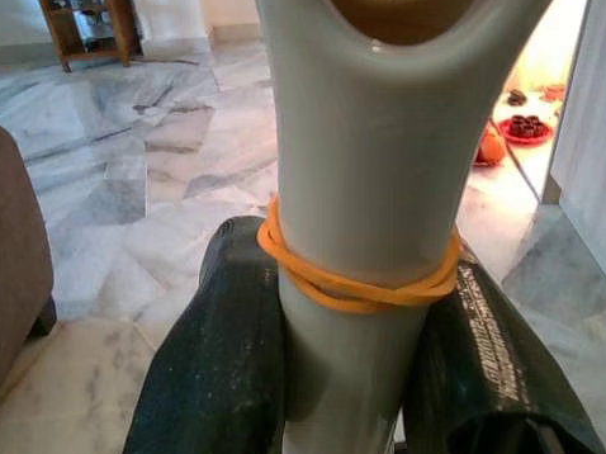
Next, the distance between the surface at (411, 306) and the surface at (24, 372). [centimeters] About 114.2 centimeters.
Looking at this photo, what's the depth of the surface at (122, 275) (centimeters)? It's 122.8 centimeters away.
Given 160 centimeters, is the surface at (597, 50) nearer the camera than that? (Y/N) Y
